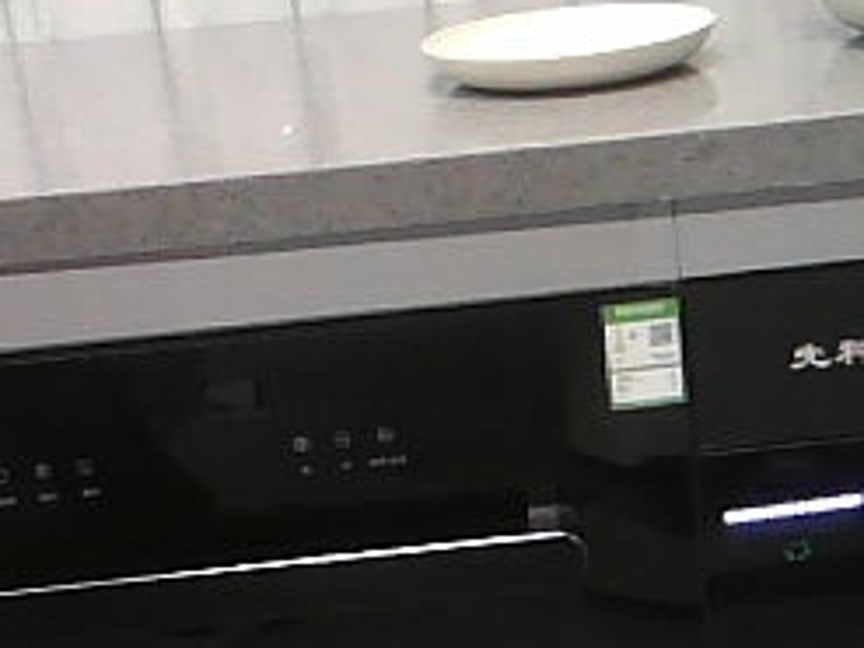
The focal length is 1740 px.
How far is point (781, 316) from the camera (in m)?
1.01
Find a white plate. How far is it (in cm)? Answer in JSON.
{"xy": [641, 50], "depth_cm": 107.7}
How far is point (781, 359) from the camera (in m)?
1.02
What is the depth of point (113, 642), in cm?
104.3
